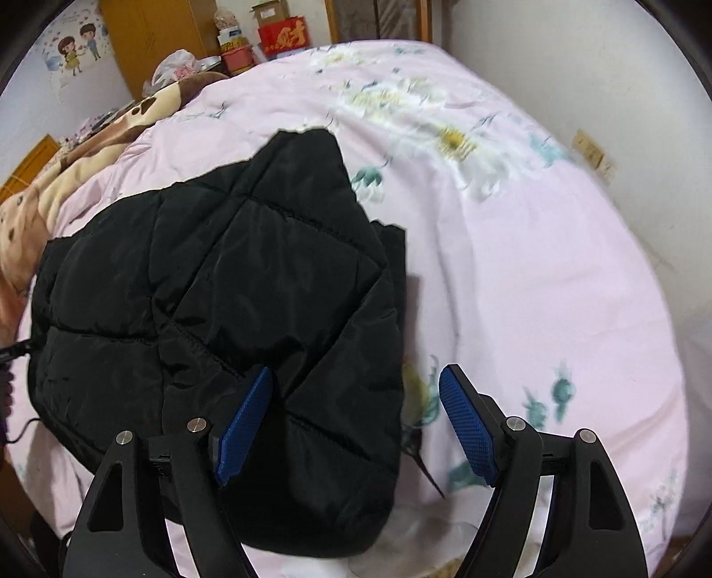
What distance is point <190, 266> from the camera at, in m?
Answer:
It's 0.139 meters away.
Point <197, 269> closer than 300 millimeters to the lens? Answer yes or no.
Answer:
yes
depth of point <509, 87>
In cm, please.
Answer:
It's roughly 99.9 centimeters from the lens.
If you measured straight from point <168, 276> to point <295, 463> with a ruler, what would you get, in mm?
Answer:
About 127 millimeters apart.
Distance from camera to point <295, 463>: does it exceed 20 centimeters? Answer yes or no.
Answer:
no
